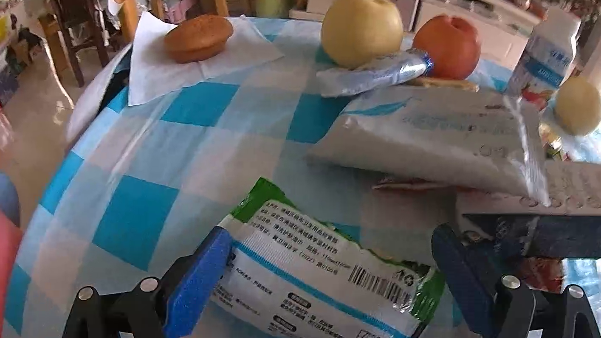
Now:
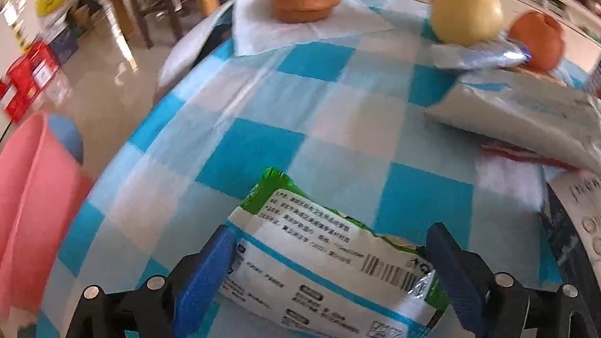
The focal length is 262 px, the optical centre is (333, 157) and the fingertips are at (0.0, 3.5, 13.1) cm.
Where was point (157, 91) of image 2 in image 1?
[67, 146]
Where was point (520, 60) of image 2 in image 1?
[418, 73]
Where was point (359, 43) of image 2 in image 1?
[246, 79]
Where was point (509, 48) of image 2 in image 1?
[406, 61]
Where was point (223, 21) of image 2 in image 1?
[122, 67]
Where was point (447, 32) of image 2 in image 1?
[338, 53]
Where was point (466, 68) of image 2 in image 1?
[351, 94]
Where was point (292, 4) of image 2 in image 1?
[182, 42]
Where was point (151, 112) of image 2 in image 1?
[57, 172]
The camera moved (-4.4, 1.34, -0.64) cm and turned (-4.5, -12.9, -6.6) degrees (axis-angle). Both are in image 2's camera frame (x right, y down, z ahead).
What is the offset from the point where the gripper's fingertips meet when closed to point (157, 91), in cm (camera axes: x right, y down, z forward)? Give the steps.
In image 1: (67, 146)
Lens distortion: large, but it has little effect on this depth
Corrected for the turn = (67, 146) rotated by (4.5, 12.9, 6.6) degrees = (167, 106)
Disparity in y = 106 - 91 = 15 px
Pixels from centre = 106 - 157 = -51 px
Depth = (focal length * move down - pixels from centre * move ahead) / disparity = (262 * 1.34 - (-51) * (-0.64)) / 15 = (351.08 - 32.64) / 15 = 318.44 / 15 = 21.2 cm
Right of the camera ~ -17.5 cm
Down from the camera ~ -6.5 cm
Offset = (right, down, depth) - fingertips = (-17.5, -6.5, 21.2) - (0.0, 3.5, 13.1) = (-17.5, -10.0, 8.1) cm
Between the fingers? no
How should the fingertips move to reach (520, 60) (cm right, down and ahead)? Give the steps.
In image 1: (418, 73)
Lens distortion: too large to triangulate
Depth by eye ~ 17.5 cm
Right of the camera ~ 16.4 cm
Down from the camera ~ -8.5 cm
Offset = (right, down, depth) - fingertips = (16.4, -8.5, 17.5) - (0.0, 3.5, 13.1) = (16.4, -12.0, 4.4) cm
Between the fingers? no
